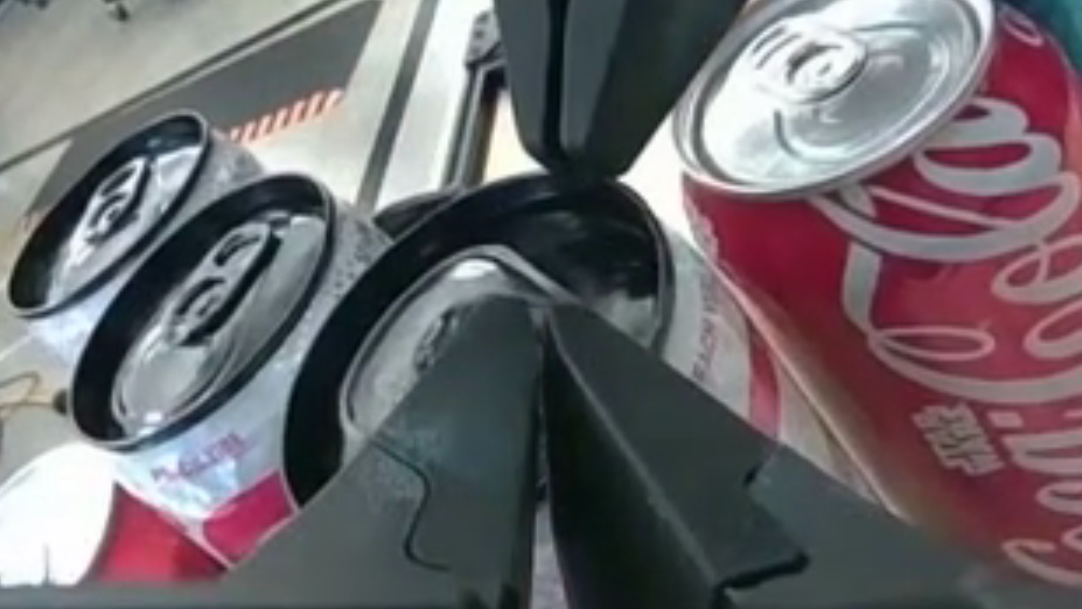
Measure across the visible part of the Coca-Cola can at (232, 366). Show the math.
Physical size ≈ 5.2 cm
Endpoints: (135, 496), (349, 210)
Size in the image = √((349 − 135)² + (496 − 210)²) = 357 px
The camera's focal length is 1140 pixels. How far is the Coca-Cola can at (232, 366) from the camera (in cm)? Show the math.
Distance = focal length × physical size / size in the image = 1140 × 5.2 / 357 = 16.6 cm
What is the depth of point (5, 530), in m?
0.232
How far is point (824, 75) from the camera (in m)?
0.178
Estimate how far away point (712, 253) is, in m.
0.188
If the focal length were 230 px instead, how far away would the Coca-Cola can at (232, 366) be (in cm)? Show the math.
Distance = focal length × physical size / size in the image = 230 × 5.2 / 357 = 3.4 cm
